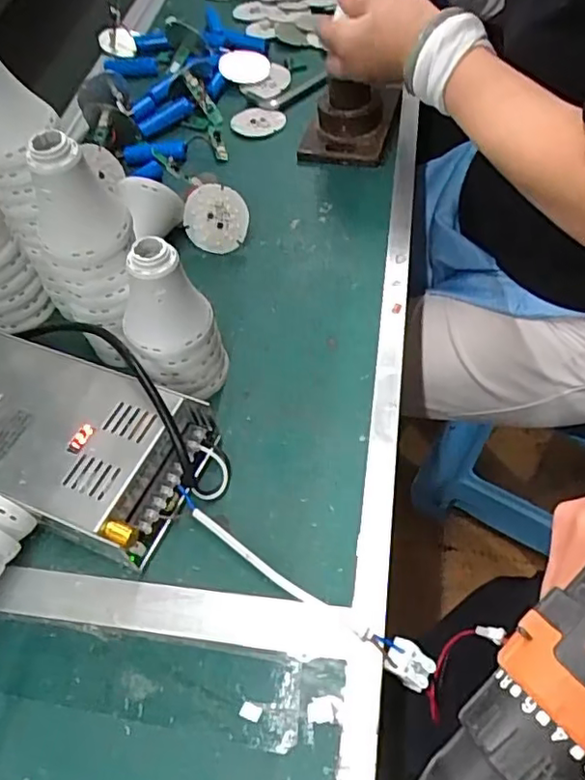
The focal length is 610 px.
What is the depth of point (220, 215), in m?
0.575
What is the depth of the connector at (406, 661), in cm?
37.4
